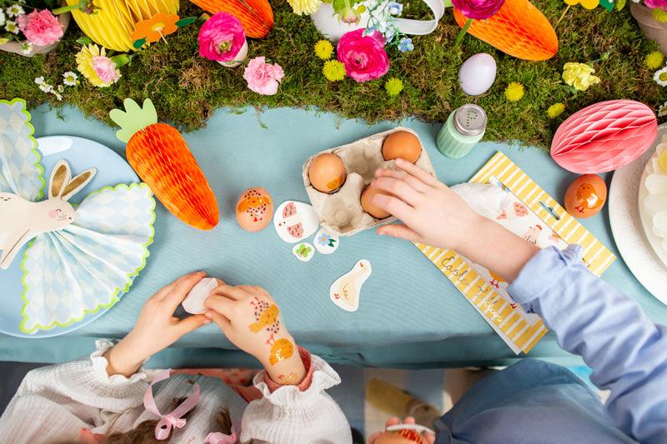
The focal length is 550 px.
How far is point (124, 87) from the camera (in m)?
0.670
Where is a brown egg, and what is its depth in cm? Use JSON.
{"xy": [254, 209], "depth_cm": 62.9}
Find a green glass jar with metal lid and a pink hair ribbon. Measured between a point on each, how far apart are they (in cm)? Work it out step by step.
Green glass jar with metal lid: at (462, 131), depth ≈ 62.4 cm
Pink hair ribbon: at (174, 413), depth ≈ 61.0 cm
Difference in the image plane ≈ 45.2 cm
Depth difference = 62.4 - 61.0 = 1.4 cm
Total distance = sqrt(difference in the image plane^2 + depth difference^2) = sqrt(45.2^2 + 1.4^2) = 45.2 cm
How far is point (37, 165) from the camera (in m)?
0.637
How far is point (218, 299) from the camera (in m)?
0.595
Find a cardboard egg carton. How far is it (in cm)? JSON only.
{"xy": [358, 178], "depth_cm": 64.1}
